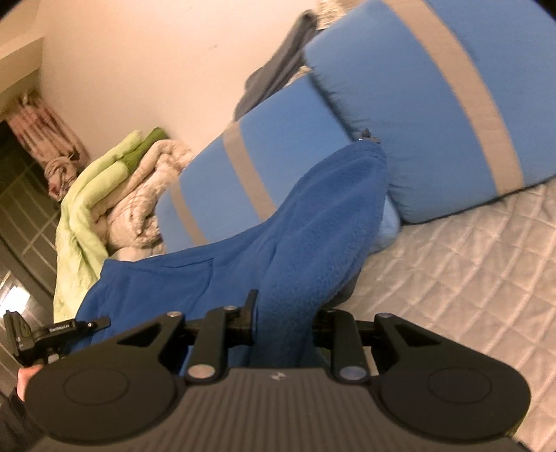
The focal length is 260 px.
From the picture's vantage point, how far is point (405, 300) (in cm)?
30.8

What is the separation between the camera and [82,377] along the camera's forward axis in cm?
4.5

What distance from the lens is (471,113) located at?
21.5cm

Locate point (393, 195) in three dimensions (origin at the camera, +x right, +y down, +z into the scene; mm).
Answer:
(177, -62, 360)

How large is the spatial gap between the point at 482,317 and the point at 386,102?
280mm

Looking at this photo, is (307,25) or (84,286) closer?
(307,25)

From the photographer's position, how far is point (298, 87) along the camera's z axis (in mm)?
380

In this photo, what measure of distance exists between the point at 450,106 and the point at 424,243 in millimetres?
197

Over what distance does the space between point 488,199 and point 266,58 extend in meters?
0.606

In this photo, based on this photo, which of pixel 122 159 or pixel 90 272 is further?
pixel 122 159

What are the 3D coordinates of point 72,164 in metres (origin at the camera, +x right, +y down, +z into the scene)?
(-1.149, -0.410, 1.102)

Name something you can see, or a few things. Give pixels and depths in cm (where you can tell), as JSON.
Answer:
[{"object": "quilted white bedcover", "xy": [462, 264], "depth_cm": 26.8}, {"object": "fleece garment", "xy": [313, 223]}]

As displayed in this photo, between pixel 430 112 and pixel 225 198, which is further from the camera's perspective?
pixel 225 198

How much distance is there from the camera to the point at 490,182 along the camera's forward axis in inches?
9.60

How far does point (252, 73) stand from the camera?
614 mm

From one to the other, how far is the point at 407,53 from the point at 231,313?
0.332 m

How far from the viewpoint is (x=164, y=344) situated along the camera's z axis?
0.068 meters

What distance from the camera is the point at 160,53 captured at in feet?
2.071
